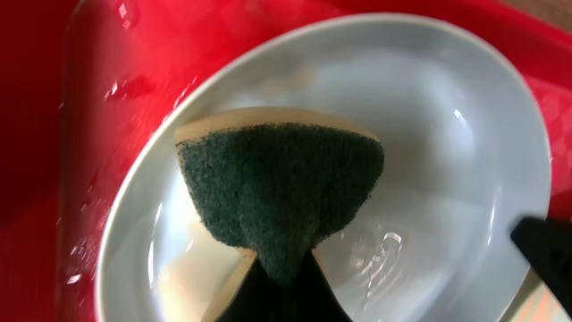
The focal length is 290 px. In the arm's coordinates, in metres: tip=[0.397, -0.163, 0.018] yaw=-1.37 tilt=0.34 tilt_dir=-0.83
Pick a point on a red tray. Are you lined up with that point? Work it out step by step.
Red tray: pixel (147, 46)
Going straight down, the gripper lands at: (268, 232)
Offset right in the picture ≈ -0.036 m
Offset up in the picture ≈ 0.068 m
Picture right, in the arm's axes = (cos(yaw), sin(yaw)) = (cos(-1.37), sin(-1.37)) = (0.199, -0.980)
Picture up, in the arm's axes = (-sin(yaw), cos(yaw)) = (0.980, 0.199)
Move = offset right × picture right + offset up × picture up = -0.036 × (0.199, -0.980) + 0.068 × (0.980, 0.199) = (0.059, 0.049) m
New position = tip + move = (0.397, -0.163) + (0.059, 0.049) = (0.456, -0.114) m
Distance to move = √(0.059² + 0.049²) = 0.077 m
Lined up (within 0.02 m)? 0.077 ≥ 0.02, so no
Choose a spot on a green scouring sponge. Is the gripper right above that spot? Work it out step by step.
Green scouring sponge: pixel (281, 164)
Going straight down, the gripper lands at: (268, 232)
Offset right in the picture ≈ -0.004 m
Offset up in the picture ≈ 0.039 m
Picture right, in the arm's axes = (cos(yaw), sin(yaw)) = (cos(-1.37), sin(-1.37)) = (0.199, -0.980)
Picture up, in the arm's axes = (-sin(yaw), cos(yaw)) = (0.980, 0.199)
Move = offset right × picture right + offset up × picture up = -0.004 × (0.199, -0.980) + 0.039 × (0.980, 0.199) = (0.037, 0.012) m
New position = tip + move = (0.397, -0.163) + (0.037, 0.012) = (0.434, -0.151) m
Distance to move = √(0.037² + 0.012²) = 0.039 m
Lined up (within 0.02 m)? 0.039 ≥ 0.02, so no
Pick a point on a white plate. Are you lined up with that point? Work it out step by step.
White plate: pixel (398, 72)
Going straight down, the gripper lands at: (268, 232)
Offset right in the picture ≈ 0.049 m
Offset up in the picture ≈ 0.061 m
Picture right, in the arm's axes = (cos(yaw), sin(yaw)) = (cos(-1.37), sin(-1.37)) = (0.199, -0.980)
Picture up, in the arm's axes = (-sin(yaw), cos(yaw)) = (0.980, 0.199)
Move = offset right × picture right + offset up × picture up = 0.049 × (0.199, -0.980) + 0.061 × (0.980, 0.199) = (0.070, -0.036) m
New position = tip + move = (0.397, -0.163) + (0.070, -0.036) = (0.467, -0.199) m
Distance to move = √(0.070² + (-0.036)²) = 0.079 m
Lined up (within 0.02 m)? 0.079 ≥ 0.02, so no
